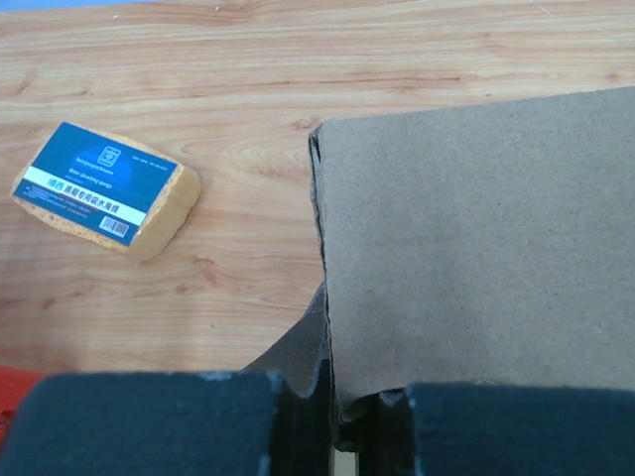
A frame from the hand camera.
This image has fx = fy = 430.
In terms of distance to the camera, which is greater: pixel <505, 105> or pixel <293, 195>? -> pixel <293, 195>
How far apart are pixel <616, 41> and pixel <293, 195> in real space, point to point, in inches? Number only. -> 9.8
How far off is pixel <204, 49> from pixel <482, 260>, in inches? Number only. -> 13.6
